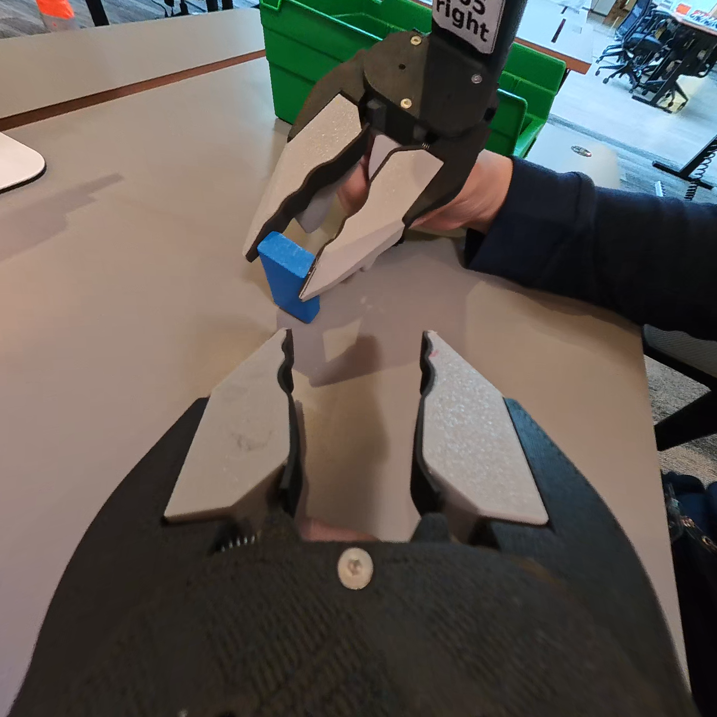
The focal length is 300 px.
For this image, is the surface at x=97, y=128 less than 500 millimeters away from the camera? yes
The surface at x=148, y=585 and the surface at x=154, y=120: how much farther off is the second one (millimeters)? 264
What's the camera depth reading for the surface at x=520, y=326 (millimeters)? 250
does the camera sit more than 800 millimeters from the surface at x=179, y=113 no
